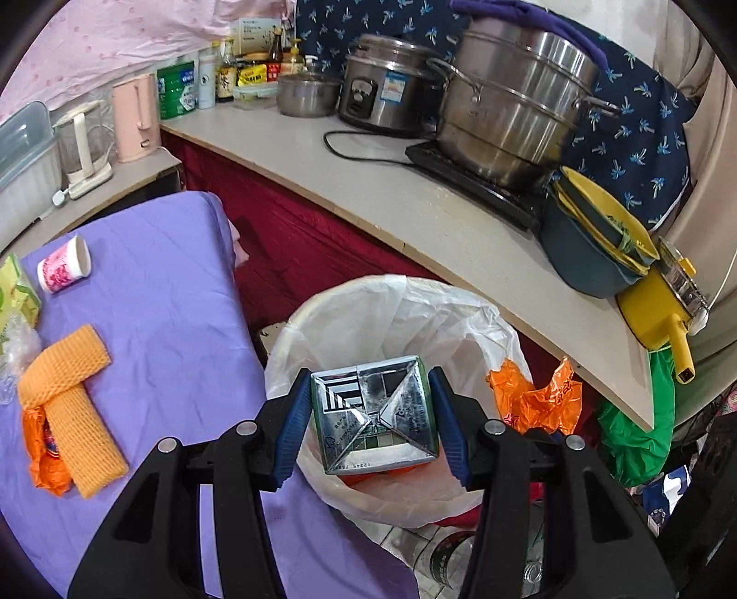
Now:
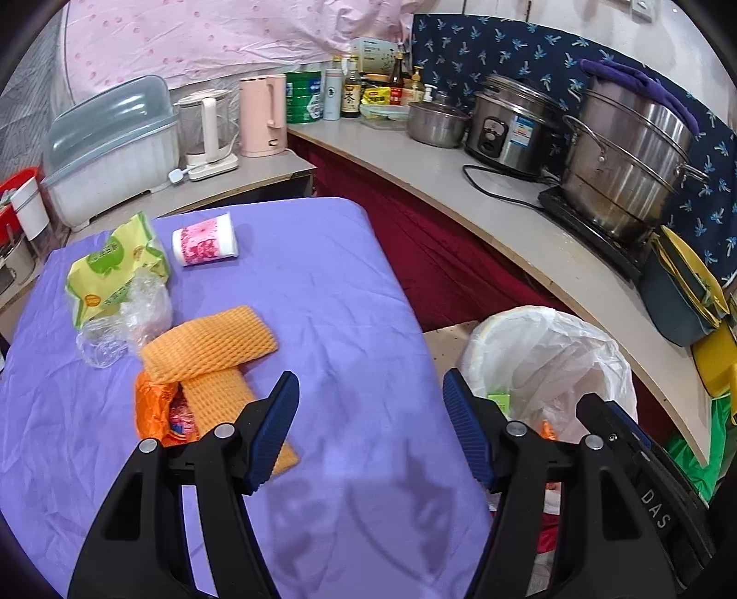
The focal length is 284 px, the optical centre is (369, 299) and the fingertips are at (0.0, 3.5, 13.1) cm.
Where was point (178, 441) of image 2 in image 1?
[53, 458]
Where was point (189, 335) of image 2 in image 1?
[44, 362]
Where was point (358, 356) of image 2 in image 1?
[174, 359]
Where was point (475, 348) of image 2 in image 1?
[284, 336]
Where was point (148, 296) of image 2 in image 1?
[17, 332]
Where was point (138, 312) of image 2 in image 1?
[13, 349]
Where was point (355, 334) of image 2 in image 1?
[173, 336]
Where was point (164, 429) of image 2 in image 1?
[42, 448]
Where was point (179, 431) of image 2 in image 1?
[54, 449]
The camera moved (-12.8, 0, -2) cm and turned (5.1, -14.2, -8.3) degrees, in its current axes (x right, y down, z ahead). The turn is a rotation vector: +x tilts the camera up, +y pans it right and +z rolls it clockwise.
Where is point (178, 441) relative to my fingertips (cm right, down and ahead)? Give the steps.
Same point in image 1: (53, 458)
Lens distortion: too large to triangulate
Depth ≈ 17.8 cm
Right of the camera ≈ -16.3 cm
Down from the camera ≈ 12.1 cm
Offset = (right, down, depth) − fingertips = (-16.3, 12.1, 17.8) − (0.0, 3.5, 13.1) = (-16.3, 8.6, 4.7) cm
If I closed now, would that point be between the fingertips? no
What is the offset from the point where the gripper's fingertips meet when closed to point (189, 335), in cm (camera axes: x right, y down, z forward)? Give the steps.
Same point in image 1: (44, 362)
Lens distortion: too large to triangulate
Depth ≈ 22.0 cm
Right of the camera ≈ -16.5 cm
Down from the camera ≈ 3.3 cm
Offset = (right, down, depth) − fingertips = (-16.5, 3.3, 22.0) − (0.0, 3.5, 13.1) = (-16.5, -0.2, 8.9) cm
If I closed now, would that point be between the fingertips? no
